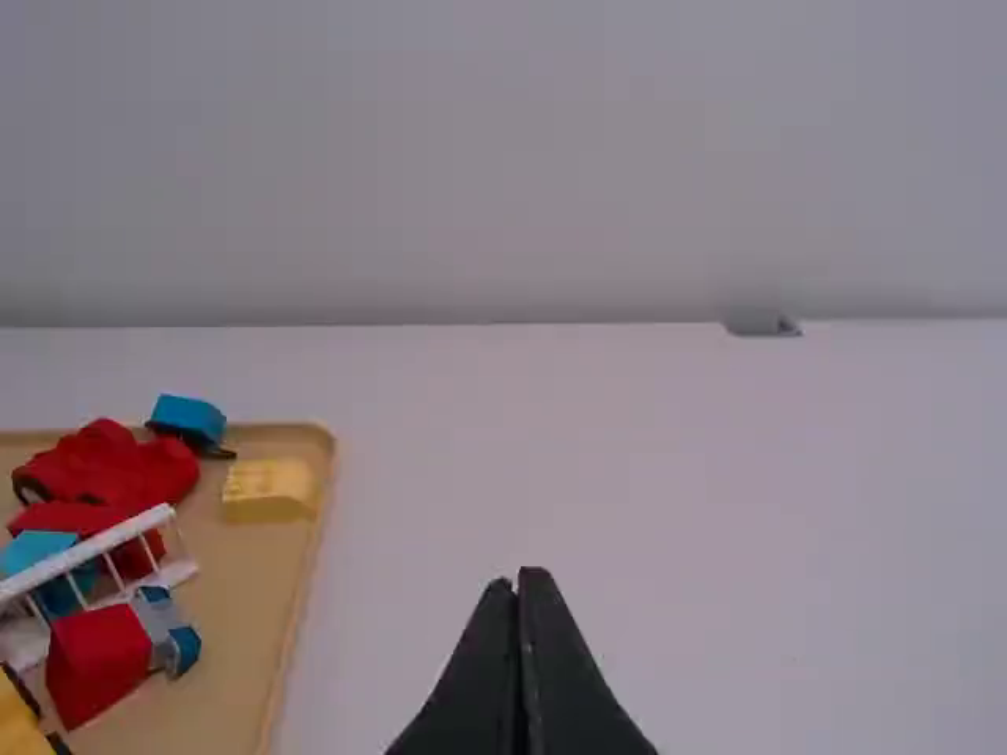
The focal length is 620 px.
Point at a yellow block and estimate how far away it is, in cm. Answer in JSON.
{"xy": [263, 488], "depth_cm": 35.3}
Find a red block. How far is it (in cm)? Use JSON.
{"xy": [99, 648], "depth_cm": 25.9}
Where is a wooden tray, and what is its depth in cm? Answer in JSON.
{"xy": [246, 593], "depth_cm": 31.4}
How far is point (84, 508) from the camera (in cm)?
32.2
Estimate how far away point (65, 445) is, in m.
0.370
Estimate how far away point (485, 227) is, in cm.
55.0
